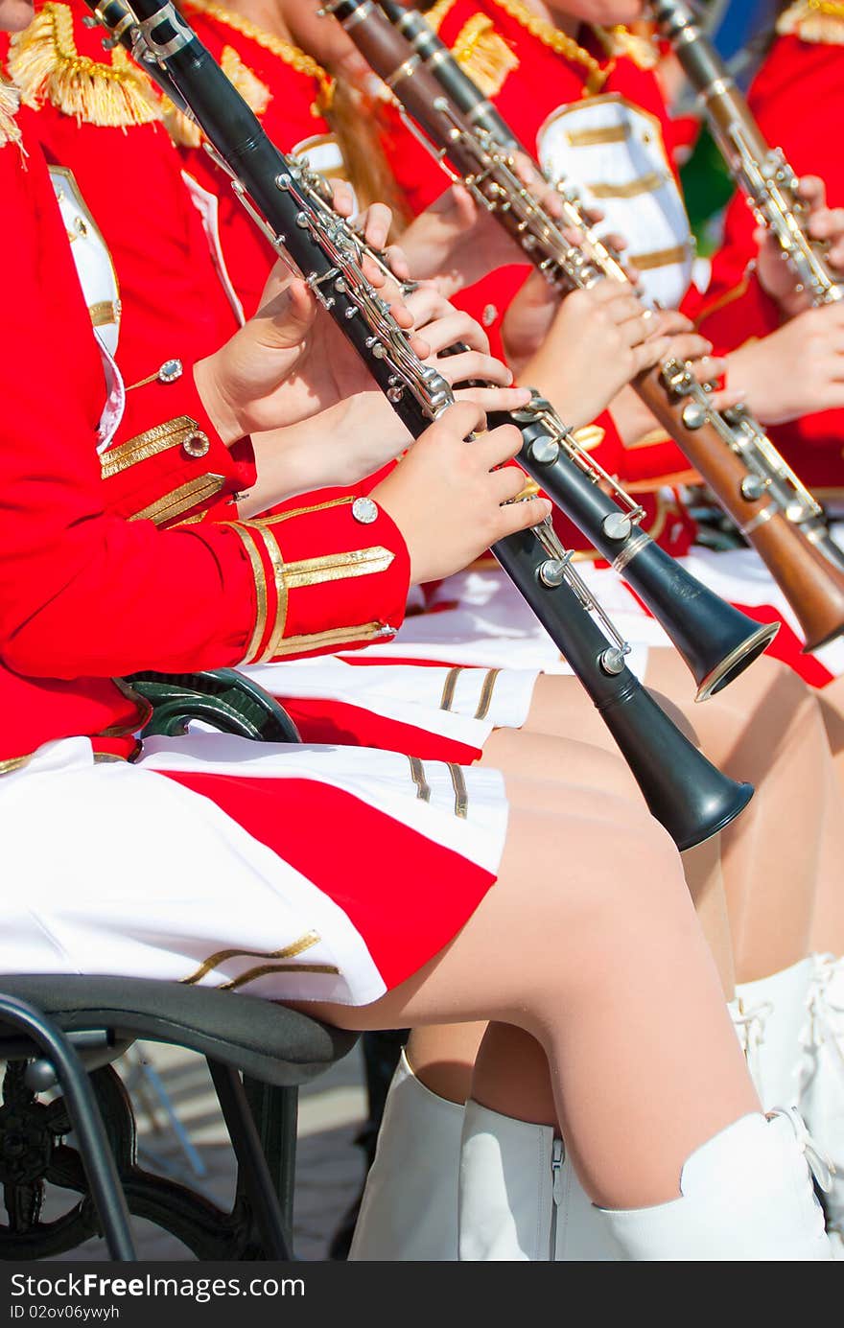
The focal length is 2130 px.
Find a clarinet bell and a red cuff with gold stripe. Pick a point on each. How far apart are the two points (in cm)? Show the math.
Clarinet bell: at (674, 772), depth ≈ 129.3 cm
Red cuff with gold stripe: at (324, 578), depth ≈ 120.8 cm
Gap in the image plane ≈ 23.8 cm
Depth gap = 129.3 - 120.8 = 8.5 cm
Total distance = √(gap in the image plane² + depth gap²) = √(23.8² + 8.5²) = 25.3 cm
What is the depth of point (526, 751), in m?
1.391
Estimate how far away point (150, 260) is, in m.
1.685
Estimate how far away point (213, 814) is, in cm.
114.3
